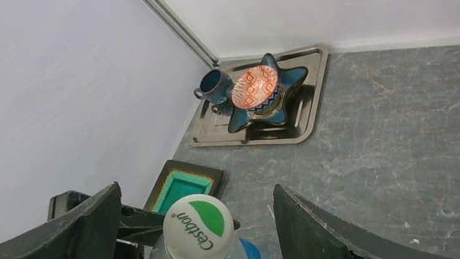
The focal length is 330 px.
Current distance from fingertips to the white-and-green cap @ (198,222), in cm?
1.4 centimetres

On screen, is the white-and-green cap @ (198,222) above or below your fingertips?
below

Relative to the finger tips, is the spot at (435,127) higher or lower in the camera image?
higher

